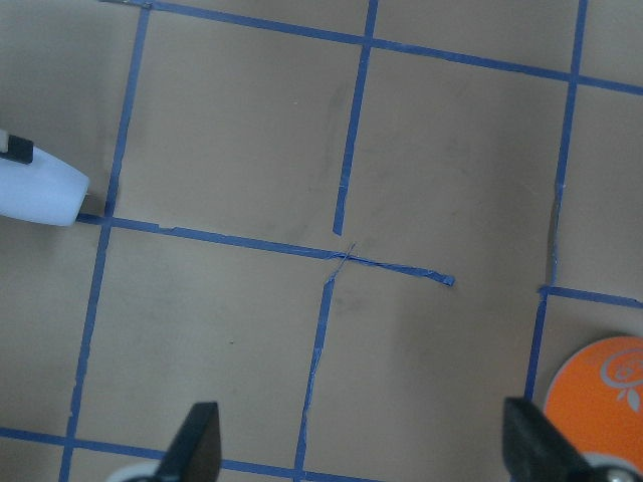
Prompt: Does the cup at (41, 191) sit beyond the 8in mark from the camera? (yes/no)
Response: Yes.

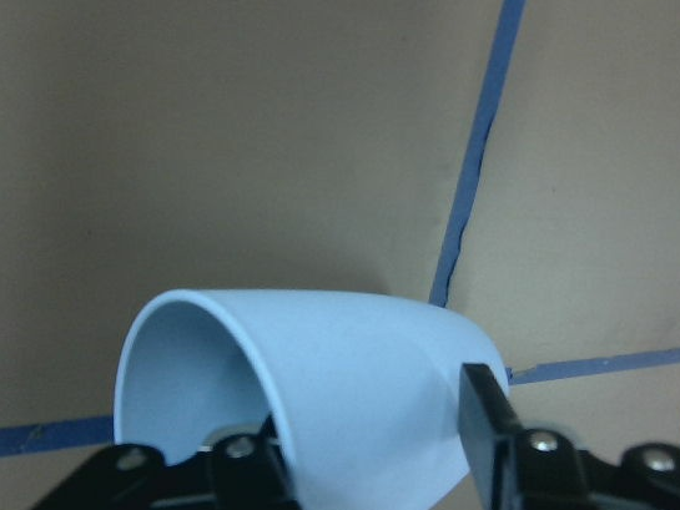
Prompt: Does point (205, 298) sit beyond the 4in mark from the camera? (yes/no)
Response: Yes.

